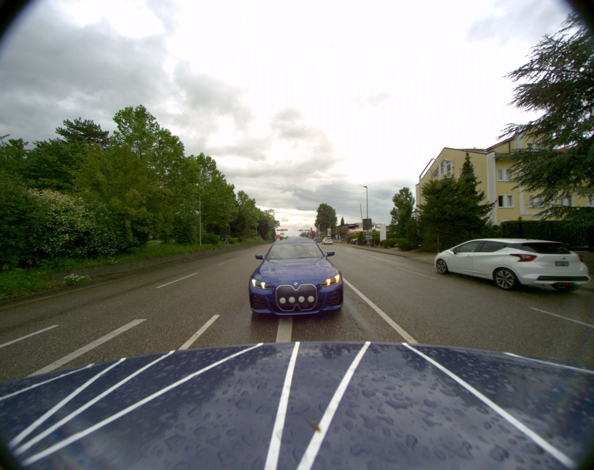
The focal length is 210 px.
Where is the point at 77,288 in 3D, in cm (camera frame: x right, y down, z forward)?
(-836, 193, 789)

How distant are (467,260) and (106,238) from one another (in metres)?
15.1

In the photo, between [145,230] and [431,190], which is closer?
[145,230]

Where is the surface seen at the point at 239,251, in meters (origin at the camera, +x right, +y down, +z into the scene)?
(-7.66, 1.87, 27.30)

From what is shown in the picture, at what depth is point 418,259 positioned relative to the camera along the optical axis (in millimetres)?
14771

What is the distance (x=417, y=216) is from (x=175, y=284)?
56.7 ft

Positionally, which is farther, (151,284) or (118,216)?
(118,216)

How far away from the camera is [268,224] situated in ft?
222

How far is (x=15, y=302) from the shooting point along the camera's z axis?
6.15 metres

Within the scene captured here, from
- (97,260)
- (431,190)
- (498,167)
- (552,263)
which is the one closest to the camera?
(552,263)

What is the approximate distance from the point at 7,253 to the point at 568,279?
50.4 ft

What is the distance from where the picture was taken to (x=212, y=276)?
31.1ft

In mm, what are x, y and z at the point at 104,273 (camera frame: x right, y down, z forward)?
(-8773, 1652, 9435)

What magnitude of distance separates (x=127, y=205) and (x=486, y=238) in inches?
933

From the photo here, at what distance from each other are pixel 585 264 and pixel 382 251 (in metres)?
17.5

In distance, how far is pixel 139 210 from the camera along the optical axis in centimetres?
1164

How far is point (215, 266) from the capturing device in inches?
513

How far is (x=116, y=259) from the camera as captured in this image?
10.9m

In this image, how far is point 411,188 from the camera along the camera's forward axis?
144 ft

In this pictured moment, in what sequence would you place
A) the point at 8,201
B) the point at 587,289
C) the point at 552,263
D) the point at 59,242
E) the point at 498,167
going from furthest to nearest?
the point at 498,167, the point at 59,242, the point at 8,201, the point at 552,263, the point at 587,289

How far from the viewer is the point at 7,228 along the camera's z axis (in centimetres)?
693

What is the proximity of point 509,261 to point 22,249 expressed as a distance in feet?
49.5

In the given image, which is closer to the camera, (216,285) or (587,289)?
(587,289)
